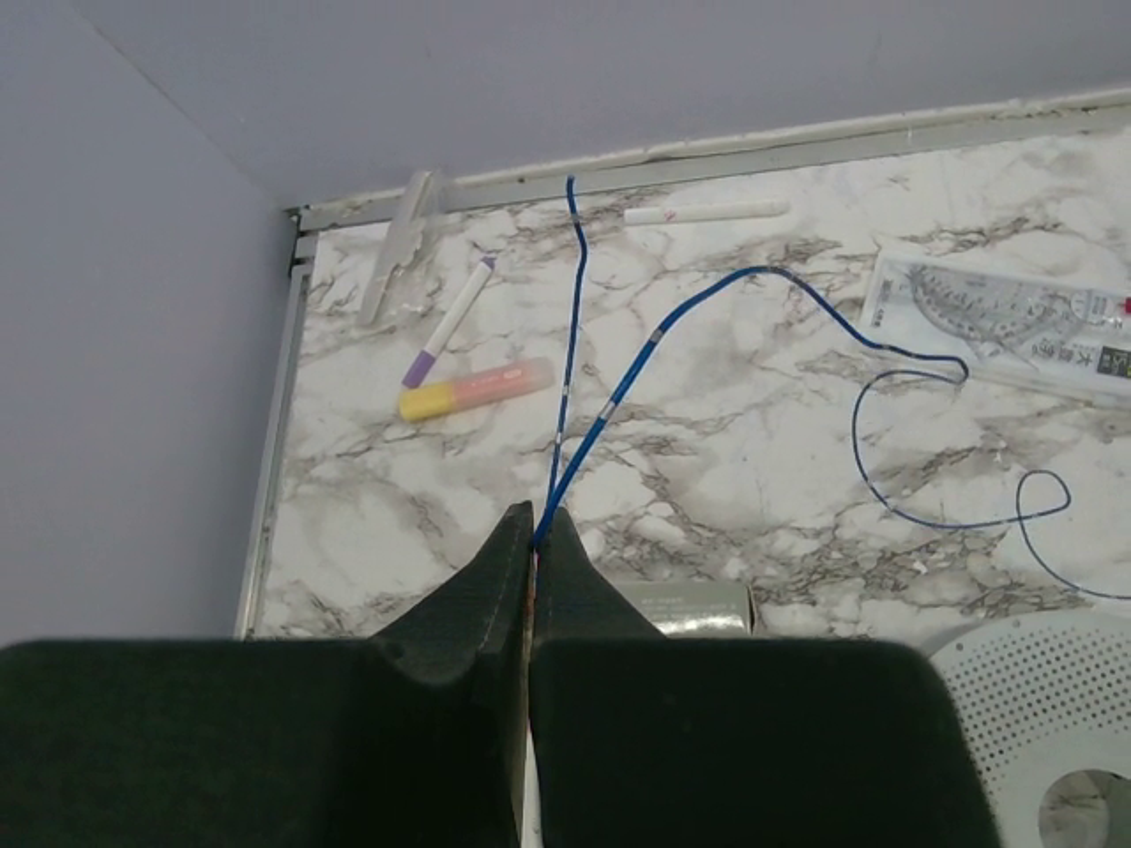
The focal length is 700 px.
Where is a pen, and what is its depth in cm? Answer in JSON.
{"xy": [485, 265], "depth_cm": 56.4}
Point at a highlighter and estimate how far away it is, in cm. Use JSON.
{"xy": [520, 378], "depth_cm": 51.8}
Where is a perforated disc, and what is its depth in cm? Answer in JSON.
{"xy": [1038, 684], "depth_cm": 33.5}
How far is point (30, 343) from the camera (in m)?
0.413
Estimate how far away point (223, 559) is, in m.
0.557
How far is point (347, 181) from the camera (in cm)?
62.4
